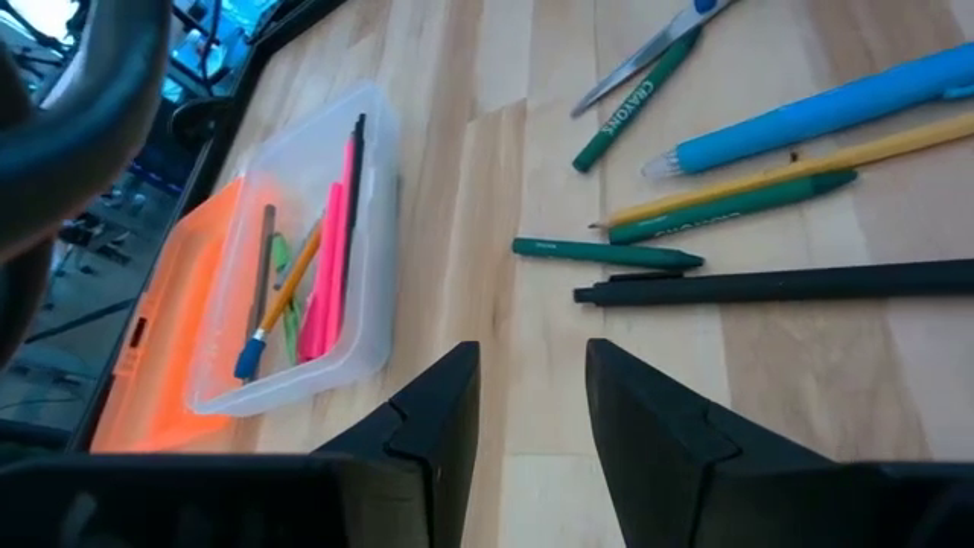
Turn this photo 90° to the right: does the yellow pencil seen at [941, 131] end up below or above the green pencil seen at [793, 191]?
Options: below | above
below
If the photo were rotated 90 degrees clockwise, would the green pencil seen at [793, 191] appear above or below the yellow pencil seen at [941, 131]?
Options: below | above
above
